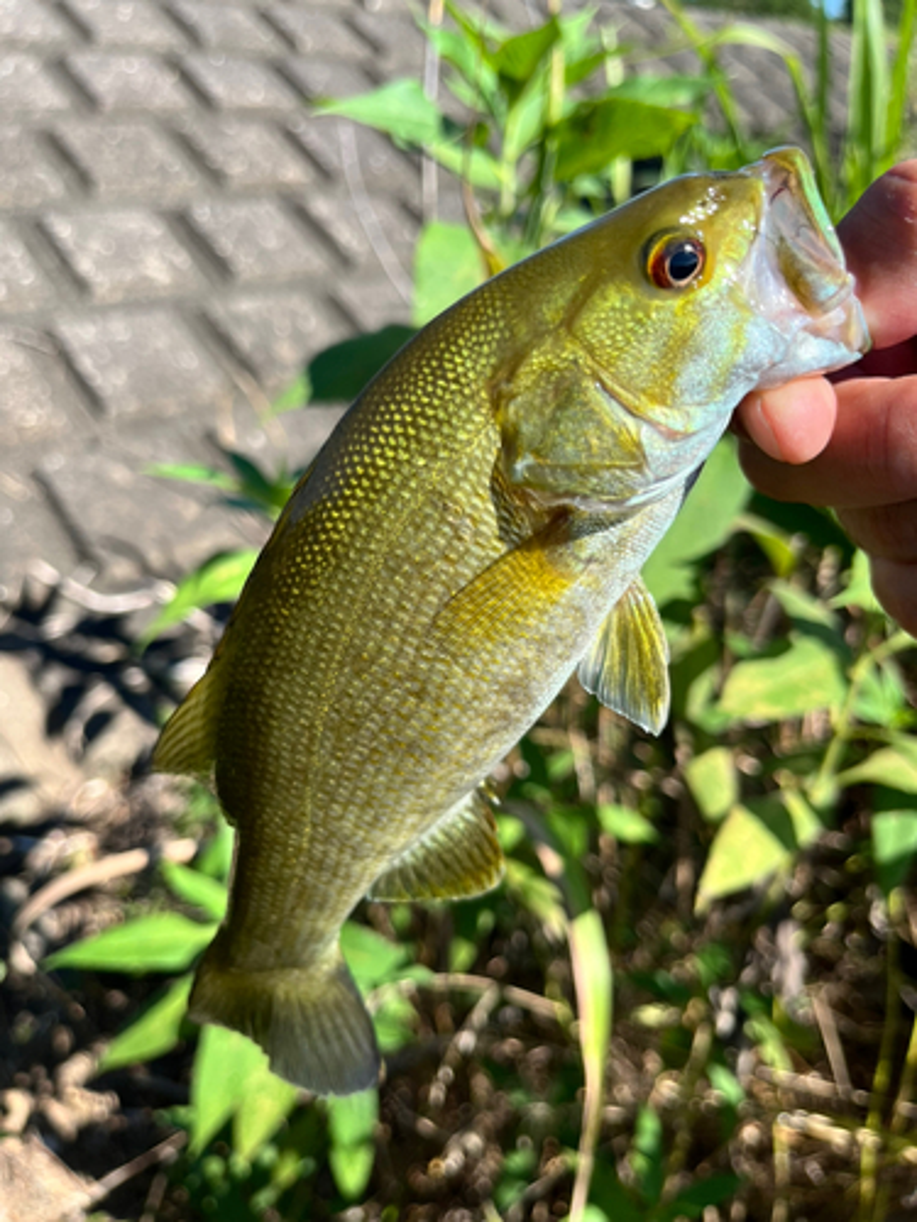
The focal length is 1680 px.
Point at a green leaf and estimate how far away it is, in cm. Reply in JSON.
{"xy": [140, 947], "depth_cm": 53.1}
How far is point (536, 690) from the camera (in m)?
0.397
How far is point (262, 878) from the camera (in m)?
0.423
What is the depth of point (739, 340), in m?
0.386
